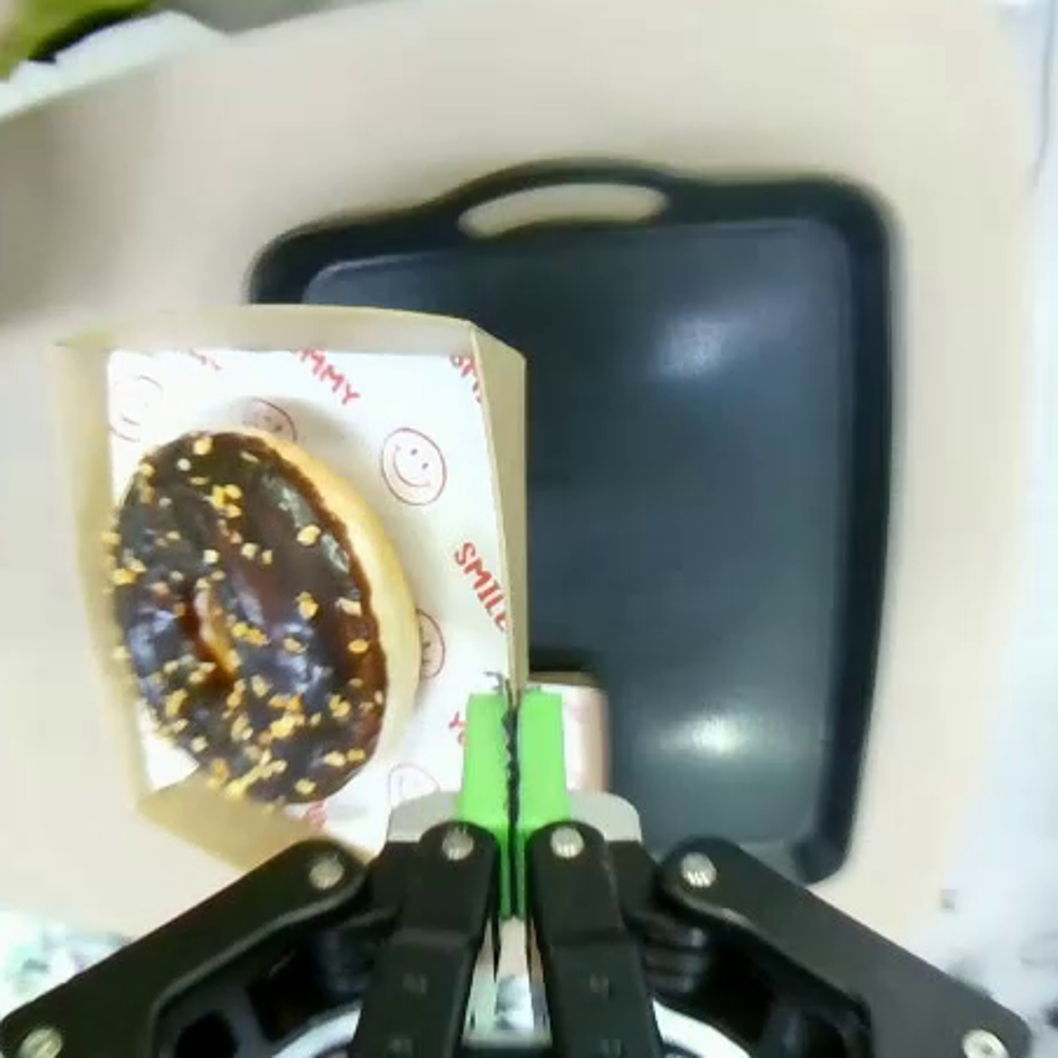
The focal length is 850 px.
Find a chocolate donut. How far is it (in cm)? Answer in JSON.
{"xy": [258, 588], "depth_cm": 16.9}
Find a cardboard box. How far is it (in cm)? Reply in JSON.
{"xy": [244, 834], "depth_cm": 20.7}
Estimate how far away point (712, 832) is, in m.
0.466
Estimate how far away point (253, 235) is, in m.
0.378
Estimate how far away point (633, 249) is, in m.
0.358
